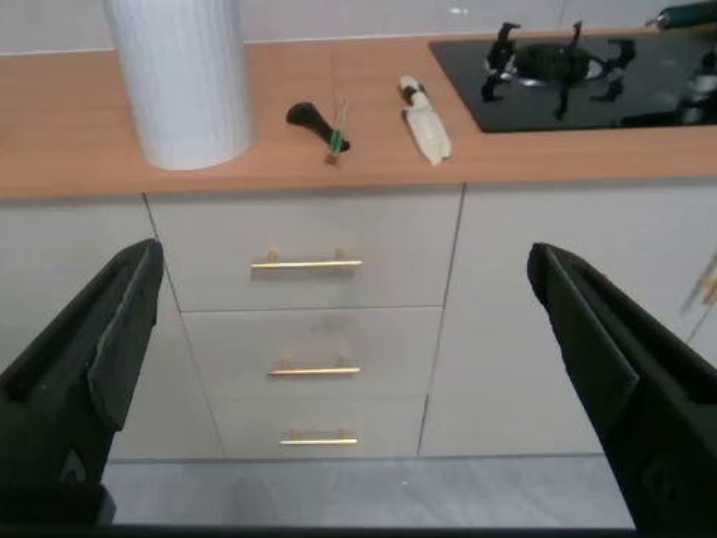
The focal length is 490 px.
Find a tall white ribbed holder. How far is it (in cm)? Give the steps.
Location: (177, 36)
Edge pixels: (128, 88), (245, 71)
Size in pixels = √((245 − 128)² + (88 − 71)²) = 118 px
Actual size ≈ 12.8 cm
Depth = focal length × actual size ÷ size in pixels = 490 × 12.8 ÷ 118 = 53.2 cm
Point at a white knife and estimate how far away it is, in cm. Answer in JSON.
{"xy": [426, 126], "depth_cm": 61.4}
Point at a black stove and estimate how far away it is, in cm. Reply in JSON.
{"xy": [681, 76], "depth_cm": 73.0}
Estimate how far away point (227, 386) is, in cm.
82.9
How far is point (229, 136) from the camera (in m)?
0.569
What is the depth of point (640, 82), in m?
0.720
